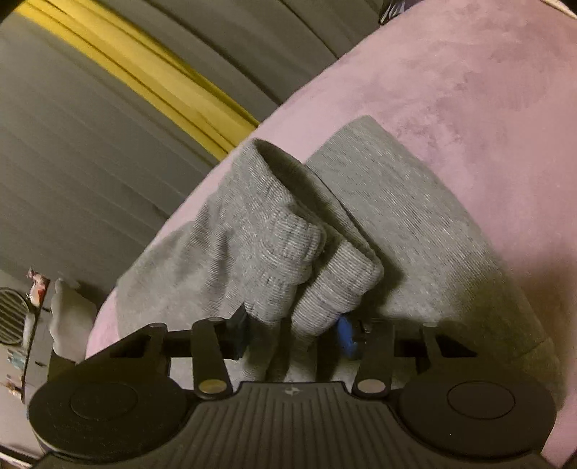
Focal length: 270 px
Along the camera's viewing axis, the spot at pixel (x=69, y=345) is 105 centimetres out.
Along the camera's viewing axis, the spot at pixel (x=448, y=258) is 14 centimetres out.
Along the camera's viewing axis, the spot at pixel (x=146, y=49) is 69 centimetres out.
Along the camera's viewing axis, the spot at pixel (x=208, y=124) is 99 centimetres out.
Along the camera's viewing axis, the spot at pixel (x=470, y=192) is 15 centimetres out.
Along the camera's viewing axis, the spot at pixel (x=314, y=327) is 12 centimetres out.
